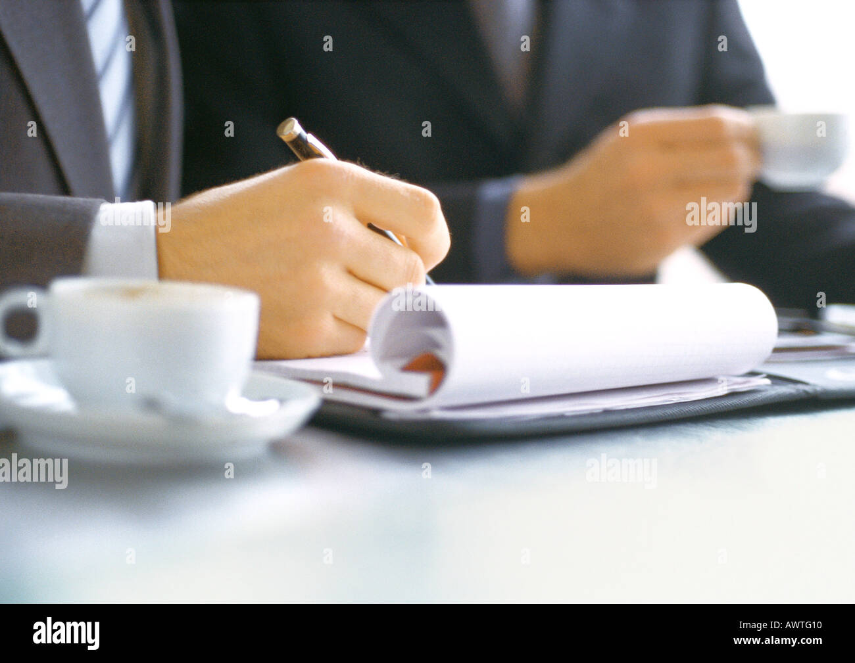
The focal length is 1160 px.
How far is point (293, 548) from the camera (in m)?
0.37
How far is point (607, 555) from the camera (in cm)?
37.2
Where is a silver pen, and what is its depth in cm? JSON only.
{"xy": [319, 151], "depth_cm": 59.6}
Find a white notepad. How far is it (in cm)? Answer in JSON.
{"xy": [550, 347], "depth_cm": 45.8}
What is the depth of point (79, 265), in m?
0.53
